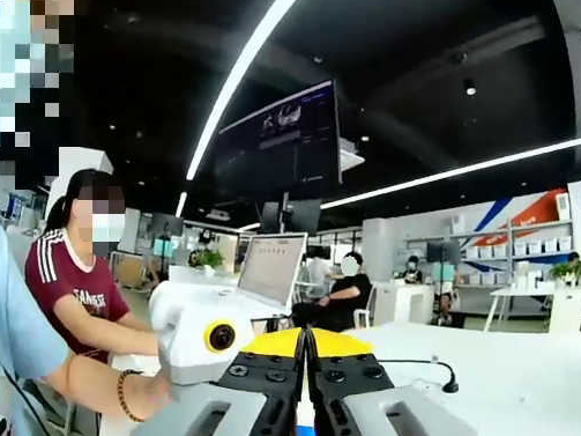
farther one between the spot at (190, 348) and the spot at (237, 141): The spot at (237, 141)
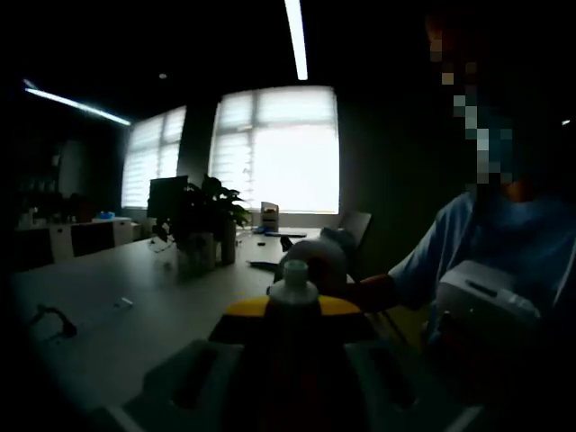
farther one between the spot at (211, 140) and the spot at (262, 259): The spot at (211, 140)
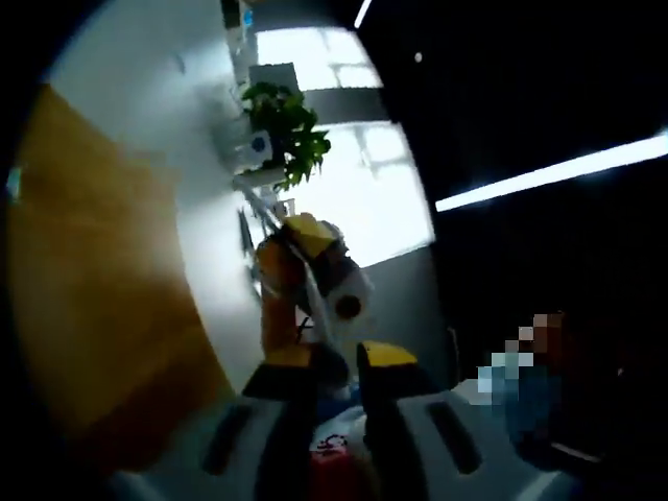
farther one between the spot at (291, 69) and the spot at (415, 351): The spot at (415, 351)
